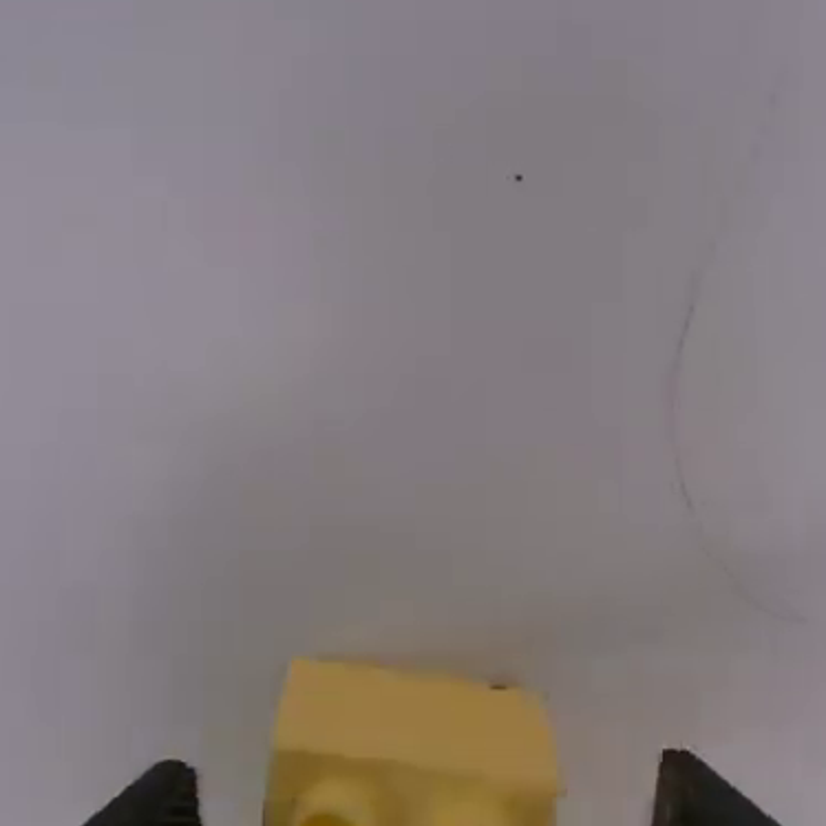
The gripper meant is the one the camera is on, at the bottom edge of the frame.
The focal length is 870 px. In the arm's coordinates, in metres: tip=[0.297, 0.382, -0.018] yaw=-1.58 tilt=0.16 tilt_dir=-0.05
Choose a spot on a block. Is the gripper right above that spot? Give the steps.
Block: at (411, 782)
Spot straight below the gripper: (424, 806)
Gap right in the picture ~ -0.001 m
Gap up in the picture ~ 0.008 m
Picture right, in the arm's axes = (cos(yaw), sin(yaw)) = (cos(-1.58), sin(-1.58)) = (-0.009, -1.000)
Picture up, in the arm's axes = (-sin(yaw), cos(yaw)) = (1.000, -0.009)
Move = gap right * picture right + gap up * picture up = -0.001 * (-0.009, -1.000) + 0.008 * (1.000, -0.009) = (0.008, 0.001) m
New position = tip + move = (0.297, 0.382) + (0.008, 0.001) = (0.305, 0.383) m
Length of the move = sqrt(0.008**2 + 0.001**2) = 0.008 m
Lined up (within 0.02 m)? 0.008 < 0.02, so yes
